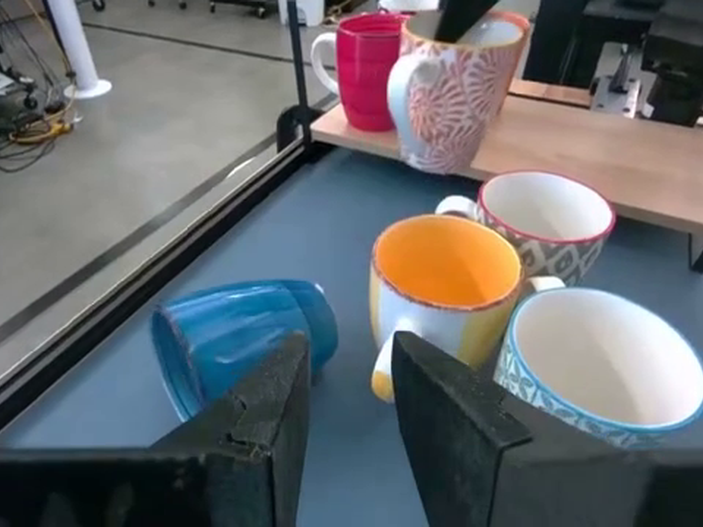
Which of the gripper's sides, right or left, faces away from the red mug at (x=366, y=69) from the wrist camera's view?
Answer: Left.
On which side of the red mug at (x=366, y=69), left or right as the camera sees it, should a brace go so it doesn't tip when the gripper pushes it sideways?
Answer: Right.
